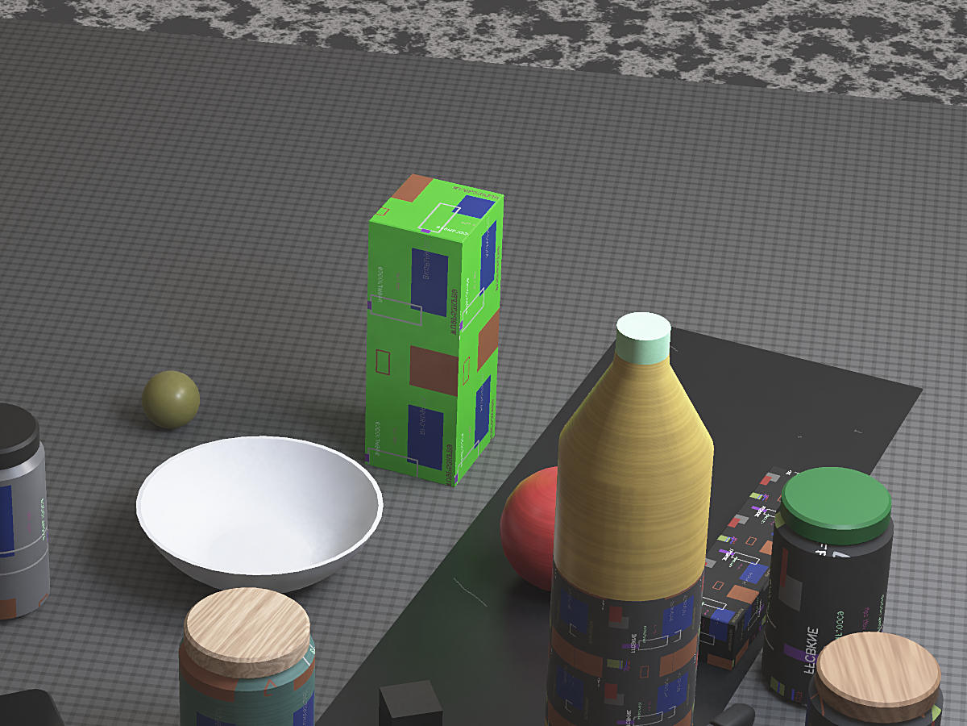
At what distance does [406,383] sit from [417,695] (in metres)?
0.290

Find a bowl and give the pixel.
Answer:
(259,512)

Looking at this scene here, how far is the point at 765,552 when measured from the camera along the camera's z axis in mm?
2270

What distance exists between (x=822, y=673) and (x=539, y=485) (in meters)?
0.286

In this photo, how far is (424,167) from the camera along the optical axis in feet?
9.076

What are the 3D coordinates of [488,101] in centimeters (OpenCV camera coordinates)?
(0.4, -21.1, 286.4)

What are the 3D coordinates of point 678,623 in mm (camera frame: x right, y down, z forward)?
(112, 150, 2038)

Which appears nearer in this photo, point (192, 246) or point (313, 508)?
point (313, 508)

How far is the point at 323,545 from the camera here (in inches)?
91.25

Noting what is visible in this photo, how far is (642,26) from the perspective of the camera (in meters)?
4.481

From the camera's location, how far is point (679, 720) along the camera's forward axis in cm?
208.1

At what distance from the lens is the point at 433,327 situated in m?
2.330

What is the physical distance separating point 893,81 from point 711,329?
1859mm

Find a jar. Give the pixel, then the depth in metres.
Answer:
(824, 571), 2.133 metres

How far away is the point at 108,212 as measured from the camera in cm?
269.1

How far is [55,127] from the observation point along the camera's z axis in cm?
280.3

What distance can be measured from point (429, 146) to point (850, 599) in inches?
30.29

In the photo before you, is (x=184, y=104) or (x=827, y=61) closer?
(x=184, y=104)

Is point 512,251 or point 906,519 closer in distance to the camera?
point 906,519
